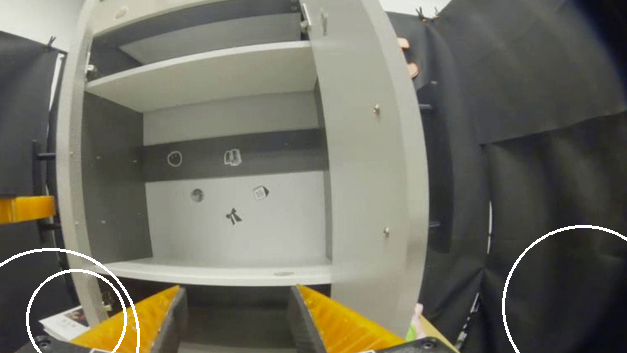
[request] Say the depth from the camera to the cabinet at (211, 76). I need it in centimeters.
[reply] 48cm.
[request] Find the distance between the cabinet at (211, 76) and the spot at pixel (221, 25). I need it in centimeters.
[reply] 17cm.
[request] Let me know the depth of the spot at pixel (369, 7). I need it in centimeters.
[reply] 15cm.
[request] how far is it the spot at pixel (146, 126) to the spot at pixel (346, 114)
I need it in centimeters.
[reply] 61cm.
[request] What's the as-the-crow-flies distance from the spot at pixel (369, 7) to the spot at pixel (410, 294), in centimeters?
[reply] 22cm.
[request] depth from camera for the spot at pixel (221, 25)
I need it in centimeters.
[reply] 50cm.
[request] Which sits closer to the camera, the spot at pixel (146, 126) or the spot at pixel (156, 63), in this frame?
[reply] The spot at pixel (156, 63).
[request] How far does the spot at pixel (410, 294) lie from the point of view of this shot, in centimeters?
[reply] 15cm.
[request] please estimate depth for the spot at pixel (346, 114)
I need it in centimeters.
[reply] 28cm.
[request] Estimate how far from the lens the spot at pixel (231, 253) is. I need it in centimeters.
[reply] 65cm.
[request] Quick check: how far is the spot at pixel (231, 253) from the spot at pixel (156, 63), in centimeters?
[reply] 55cm.
